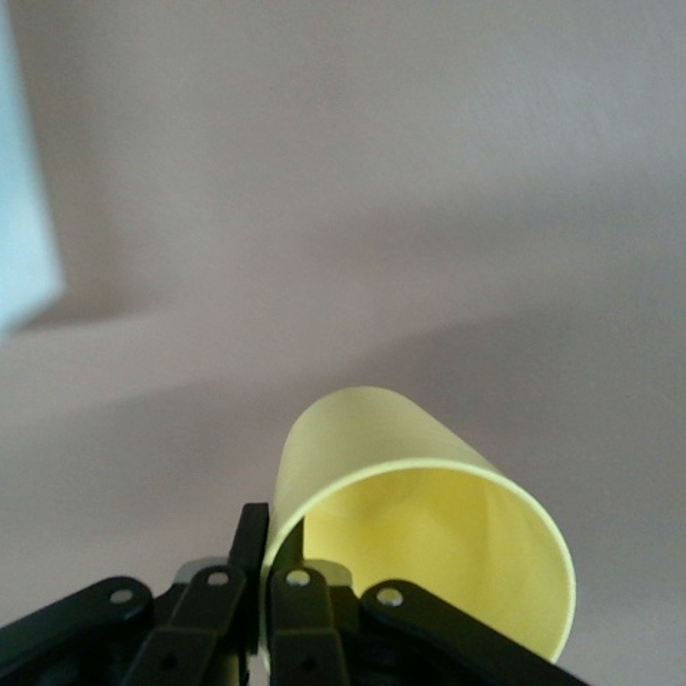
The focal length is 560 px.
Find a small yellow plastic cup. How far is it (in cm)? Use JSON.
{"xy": [398, 500], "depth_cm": 22.8}
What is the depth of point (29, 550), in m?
0.330
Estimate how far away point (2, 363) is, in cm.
30.4
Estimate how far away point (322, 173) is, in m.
0.296
